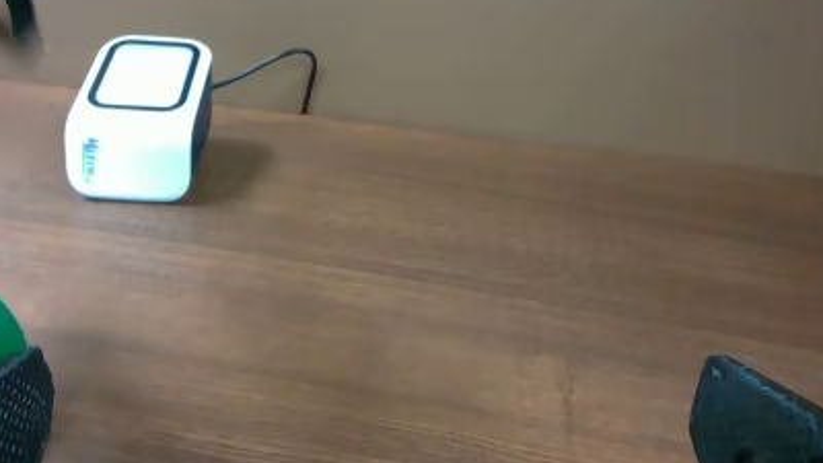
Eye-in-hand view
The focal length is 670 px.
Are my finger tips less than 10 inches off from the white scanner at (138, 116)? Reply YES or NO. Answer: NO
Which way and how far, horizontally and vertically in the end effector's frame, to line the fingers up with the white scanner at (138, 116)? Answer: 6.5 inches to the left, 4.2 inches down
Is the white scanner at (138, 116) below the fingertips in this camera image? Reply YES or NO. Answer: NO
